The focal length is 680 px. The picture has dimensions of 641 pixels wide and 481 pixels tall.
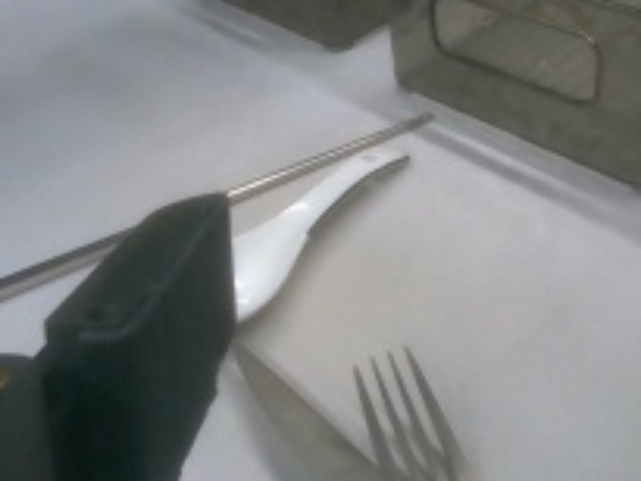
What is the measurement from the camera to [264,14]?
41.1 cm

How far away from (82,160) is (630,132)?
0.249 metres

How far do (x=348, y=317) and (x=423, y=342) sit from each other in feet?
0.093

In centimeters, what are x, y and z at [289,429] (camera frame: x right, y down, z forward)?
(-0.8, 5.3, 19.7)

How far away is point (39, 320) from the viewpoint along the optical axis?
266 millimetres

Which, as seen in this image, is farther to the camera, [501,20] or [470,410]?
[501,20]

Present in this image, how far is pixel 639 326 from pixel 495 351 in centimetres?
4.9

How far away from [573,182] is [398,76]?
0.109 m

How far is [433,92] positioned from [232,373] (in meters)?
0.169

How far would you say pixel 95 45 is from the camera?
427mm

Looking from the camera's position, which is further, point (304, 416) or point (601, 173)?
point (601, 173)

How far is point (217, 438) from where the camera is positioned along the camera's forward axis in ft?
0.709

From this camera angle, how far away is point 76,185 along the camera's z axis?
1.060 ft

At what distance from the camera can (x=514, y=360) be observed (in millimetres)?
217

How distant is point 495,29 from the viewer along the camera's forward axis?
26.8 centimetres

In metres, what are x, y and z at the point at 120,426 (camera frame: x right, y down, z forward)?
(-0.020, 0.019, 0.072)

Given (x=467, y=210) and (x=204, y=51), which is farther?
(x=204, y=51)

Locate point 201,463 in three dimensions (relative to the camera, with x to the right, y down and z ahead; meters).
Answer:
(-0.034, 0.066, 0.211)

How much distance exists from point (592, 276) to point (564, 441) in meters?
0.066

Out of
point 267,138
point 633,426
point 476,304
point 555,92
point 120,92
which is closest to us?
point 633,426

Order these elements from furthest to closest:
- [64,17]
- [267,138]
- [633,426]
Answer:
[64,17], [267,138], [633,426]

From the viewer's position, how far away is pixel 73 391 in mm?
71

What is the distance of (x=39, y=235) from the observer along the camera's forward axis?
302 millimetres
